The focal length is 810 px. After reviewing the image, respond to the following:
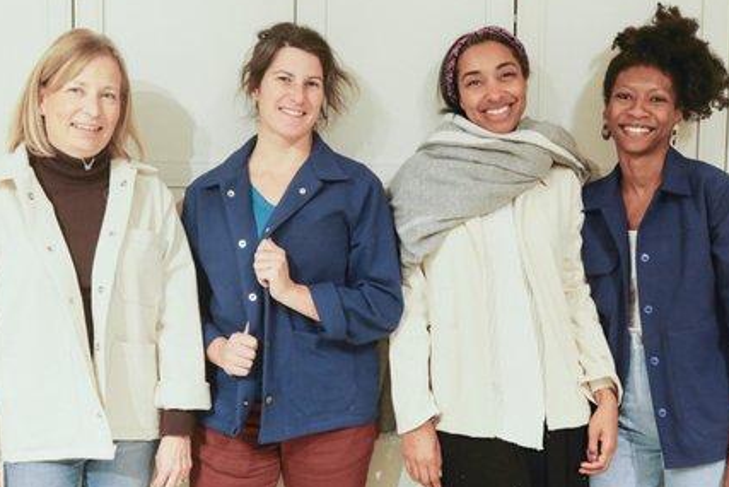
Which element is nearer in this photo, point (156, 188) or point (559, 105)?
point (156, 188)

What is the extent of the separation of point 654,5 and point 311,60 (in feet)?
3.06

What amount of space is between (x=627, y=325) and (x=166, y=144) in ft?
3.80

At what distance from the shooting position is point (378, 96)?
203cm

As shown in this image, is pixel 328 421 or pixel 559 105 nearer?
pixel 328 421

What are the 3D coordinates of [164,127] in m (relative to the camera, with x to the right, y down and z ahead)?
(-0.48, -0.28, 1.98)

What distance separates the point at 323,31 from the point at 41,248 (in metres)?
0.87

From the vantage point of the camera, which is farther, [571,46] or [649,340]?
[571,46]

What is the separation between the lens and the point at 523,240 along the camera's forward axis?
5.61 feet

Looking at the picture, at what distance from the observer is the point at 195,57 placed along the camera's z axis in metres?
1.98

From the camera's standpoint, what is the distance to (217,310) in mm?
1718

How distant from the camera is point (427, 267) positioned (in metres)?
1.74

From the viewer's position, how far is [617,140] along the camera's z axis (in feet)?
6.04

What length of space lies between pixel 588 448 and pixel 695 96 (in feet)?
2.67

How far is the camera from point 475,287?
1698 millimetres

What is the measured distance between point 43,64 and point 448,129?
841mm

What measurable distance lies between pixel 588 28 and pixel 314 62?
0.76m

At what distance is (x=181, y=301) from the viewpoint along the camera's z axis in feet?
5.41

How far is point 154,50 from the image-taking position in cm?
196

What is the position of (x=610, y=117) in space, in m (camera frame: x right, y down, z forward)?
(0.56, -0.29, 1.85)

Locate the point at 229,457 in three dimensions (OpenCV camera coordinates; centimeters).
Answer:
(-29, 45, 171)
